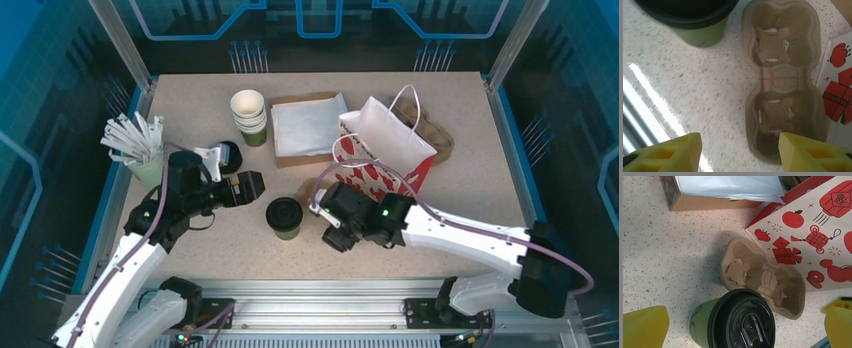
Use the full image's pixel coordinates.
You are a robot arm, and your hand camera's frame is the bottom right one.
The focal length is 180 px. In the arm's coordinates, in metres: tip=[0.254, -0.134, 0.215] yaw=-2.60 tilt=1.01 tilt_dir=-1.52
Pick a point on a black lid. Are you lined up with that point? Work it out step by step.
Black lid: pixel (740, 327)
Where the gripper would land, going straight down: (658, 316)
Gap right in the picture: about 0.057 m
Gap up in the picture: about -0.010 m
Picture right, in the arm's axes = (cos(yaw), sin(yaw)) = (cos(-2.60), sin(-2.60)) = (-0.857, -0.516)
Picture up, in the arm's axes = (-sin(yaw), cos(yaw)) = (0.516, -0.857)
Move = gap right * picture right + gap up * picture up = 0.057 * (-0.857, -0.516) + (-0.010) * (0.516, -0.857) = (-0.054, -0.021) m
Goal = tip + move = (0.254, -0.134) + (-0.054, -0.021) = (0.200, -0.155) m
Distance to move = sqrt((-0.054)^2 + (-0.021)^2) = 0.058 m
Lined up (within 0.02 m)? 0.058 >= 0.02, so no
